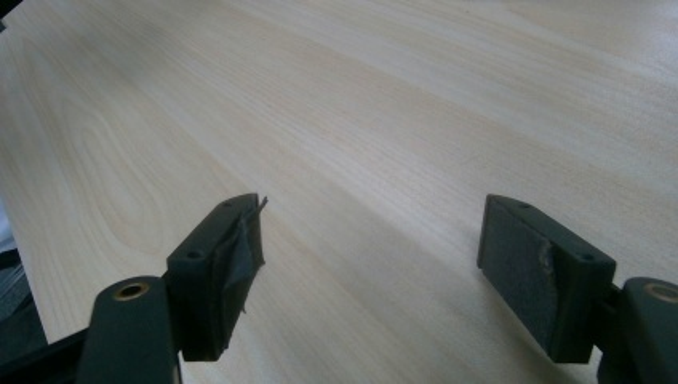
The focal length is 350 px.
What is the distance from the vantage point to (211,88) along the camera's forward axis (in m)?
0.20

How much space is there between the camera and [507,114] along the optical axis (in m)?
0.13

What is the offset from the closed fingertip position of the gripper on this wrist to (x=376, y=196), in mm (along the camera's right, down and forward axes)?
(6, -5, 24)

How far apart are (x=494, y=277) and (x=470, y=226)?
30mm

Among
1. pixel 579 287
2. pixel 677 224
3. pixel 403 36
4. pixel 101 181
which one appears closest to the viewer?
pixel 579 287

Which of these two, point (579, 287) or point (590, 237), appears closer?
point (579, 287)

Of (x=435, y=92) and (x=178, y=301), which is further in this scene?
(x=435, y=92)

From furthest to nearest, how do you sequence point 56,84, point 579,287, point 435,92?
point 56,84 → point 435,92 → point 579,287

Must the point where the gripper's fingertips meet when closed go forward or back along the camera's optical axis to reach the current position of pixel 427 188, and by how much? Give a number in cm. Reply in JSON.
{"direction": "forward", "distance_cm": 1.9}

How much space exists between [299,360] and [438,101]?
11.4 centimetres

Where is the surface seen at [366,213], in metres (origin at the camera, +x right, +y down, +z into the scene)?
(0.011, 0.008, 0.135)

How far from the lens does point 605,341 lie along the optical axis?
6.2 cm

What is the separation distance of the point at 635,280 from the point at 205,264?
0.08 metres

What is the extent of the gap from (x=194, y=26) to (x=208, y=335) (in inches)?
9.08

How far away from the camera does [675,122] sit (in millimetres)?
113

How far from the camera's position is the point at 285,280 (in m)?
0.13

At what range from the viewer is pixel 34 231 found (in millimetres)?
195

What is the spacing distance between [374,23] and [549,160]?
0.363 ft

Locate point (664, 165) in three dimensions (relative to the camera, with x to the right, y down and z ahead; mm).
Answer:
(103, -8, 109)

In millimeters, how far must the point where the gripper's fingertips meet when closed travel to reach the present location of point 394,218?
22

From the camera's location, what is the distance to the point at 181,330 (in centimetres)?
6.7

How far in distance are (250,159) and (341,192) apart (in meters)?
0.05

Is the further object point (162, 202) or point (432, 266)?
point (162, 202)

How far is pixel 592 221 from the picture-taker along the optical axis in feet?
0.36

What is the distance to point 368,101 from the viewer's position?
0.16 m

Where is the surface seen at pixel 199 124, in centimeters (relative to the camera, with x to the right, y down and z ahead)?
(-7.6, -3.7, 18.9)

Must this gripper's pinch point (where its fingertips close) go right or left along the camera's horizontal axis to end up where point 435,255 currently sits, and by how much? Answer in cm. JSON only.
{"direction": "right", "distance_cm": 2.5}
